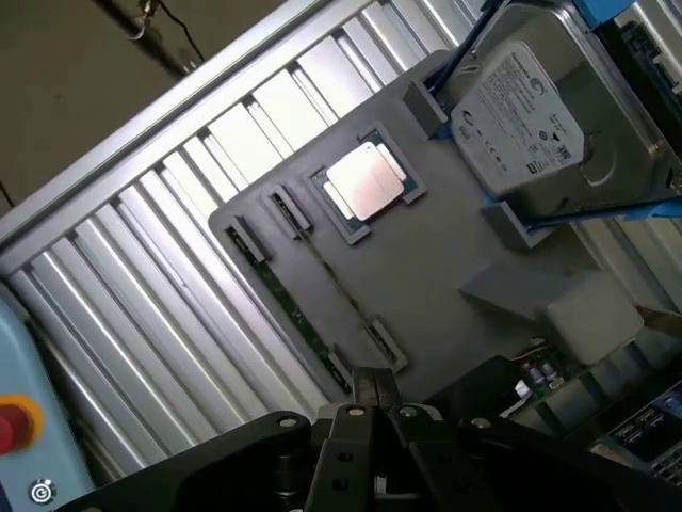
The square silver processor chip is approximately 0.044 m in width.
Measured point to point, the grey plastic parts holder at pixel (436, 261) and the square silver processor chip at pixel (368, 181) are 0.074 m apart.
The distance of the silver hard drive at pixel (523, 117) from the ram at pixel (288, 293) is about 0.178 m.
